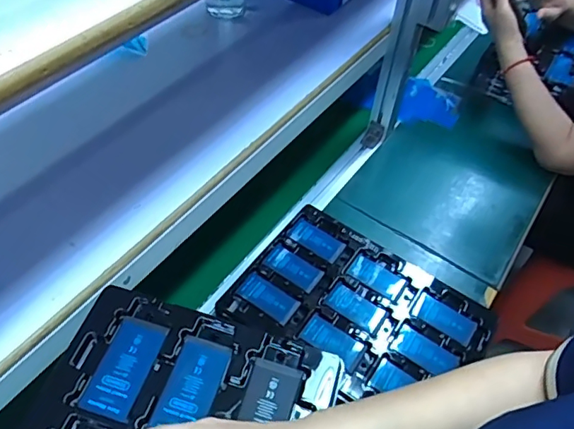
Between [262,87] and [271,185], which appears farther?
[271,185]

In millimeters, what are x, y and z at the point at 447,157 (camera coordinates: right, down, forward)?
(303, -108, 940)

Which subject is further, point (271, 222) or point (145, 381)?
point (271, 222)

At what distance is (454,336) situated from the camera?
2.207ft

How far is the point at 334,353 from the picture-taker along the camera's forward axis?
653mm

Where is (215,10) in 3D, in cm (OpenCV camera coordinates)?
(-10.8, -31.1, 75.4)

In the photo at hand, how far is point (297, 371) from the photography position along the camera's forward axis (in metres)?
0.429

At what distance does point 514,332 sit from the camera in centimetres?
135.5

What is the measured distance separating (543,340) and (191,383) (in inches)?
47.45

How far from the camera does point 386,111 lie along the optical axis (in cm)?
88.2

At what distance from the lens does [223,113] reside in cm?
74.0

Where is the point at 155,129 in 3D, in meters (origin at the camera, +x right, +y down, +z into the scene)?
(-0.182, -0.118, 0.687)

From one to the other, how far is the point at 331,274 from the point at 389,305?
9.2 centimetres

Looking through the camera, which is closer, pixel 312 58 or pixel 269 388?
pixel 269 388

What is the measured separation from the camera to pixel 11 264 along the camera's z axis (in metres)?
0.519

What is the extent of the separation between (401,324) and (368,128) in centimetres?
38.8

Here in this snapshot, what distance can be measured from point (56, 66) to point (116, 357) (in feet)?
0.863

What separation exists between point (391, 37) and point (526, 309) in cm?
83.8

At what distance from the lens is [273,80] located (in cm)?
73.6

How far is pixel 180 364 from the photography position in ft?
1.399

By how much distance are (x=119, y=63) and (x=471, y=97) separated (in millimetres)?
701

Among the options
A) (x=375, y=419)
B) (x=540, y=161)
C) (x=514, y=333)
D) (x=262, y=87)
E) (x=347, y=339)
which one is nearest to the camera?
(x=375, y=419)

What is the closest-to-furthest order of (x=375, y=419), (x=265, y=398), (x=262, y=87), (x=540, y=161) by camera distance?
(x=375, y=419), (x=265, y=398), (x=262, y=87), (x=540, y=161)
